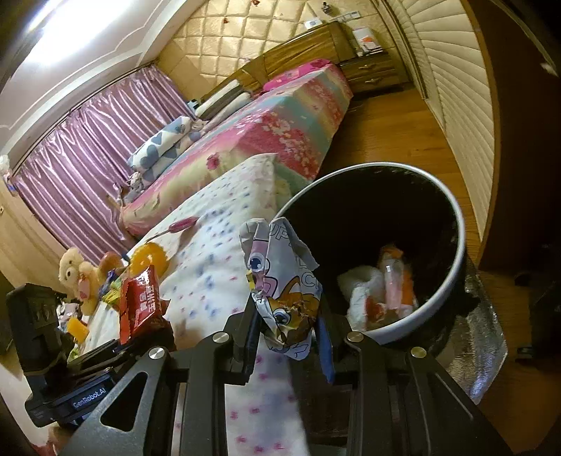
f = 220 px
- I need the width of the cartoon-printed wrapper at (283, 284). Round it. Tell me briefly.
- Something like 3 cm.
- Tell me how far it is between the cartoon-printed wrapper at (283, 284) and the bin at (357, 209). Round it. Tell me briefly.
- ~20 cm
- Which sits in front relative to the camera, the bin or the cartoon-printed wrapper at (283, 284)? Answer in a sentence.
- It's the cartoon-printed wrapper.
